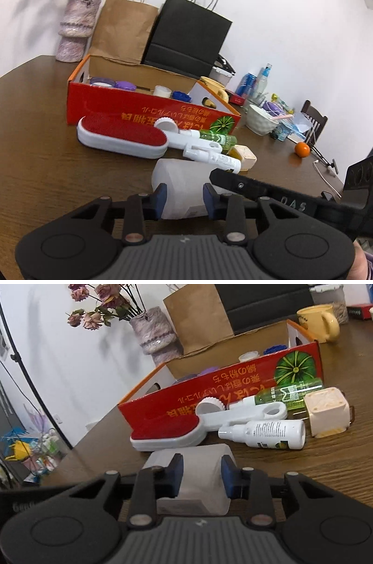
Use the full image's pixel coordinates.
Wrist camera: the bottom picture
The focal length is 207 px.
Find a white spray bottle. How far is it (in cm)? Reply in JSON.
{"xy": [265, 433], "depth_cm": 19.5}
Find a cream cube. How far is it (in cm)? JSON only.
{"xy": [326, 410], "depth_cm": 17.0}
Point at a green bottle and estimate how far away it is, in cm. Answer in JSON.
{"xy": [290, 392], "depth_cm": 23.0}
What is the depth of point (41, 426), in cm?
166.1
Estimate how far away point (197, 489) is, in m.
0.126
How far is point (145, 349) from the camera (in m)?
0.694
